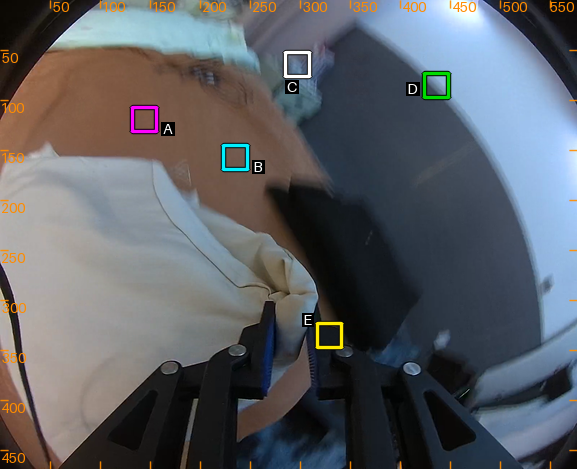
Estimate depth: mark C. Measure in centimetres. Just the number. 104.7
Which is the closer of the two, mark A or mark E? mark E
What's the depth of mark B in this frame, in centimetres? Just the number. 41.5
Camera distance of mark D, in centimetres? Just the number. 82.3
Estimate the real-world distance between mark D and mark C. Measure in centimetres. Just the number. 87.2
